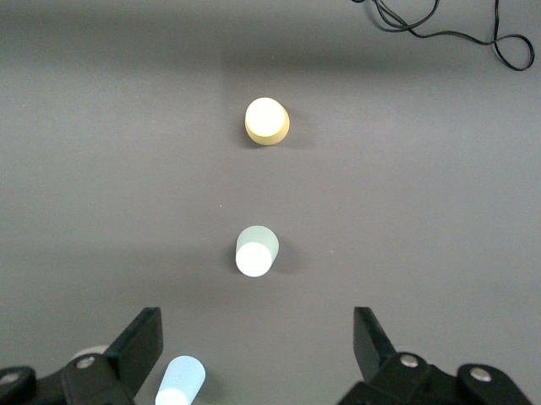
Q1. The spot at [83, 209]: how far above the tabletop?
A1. 0.000 m

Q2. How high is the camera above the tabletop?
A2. 0.578 m

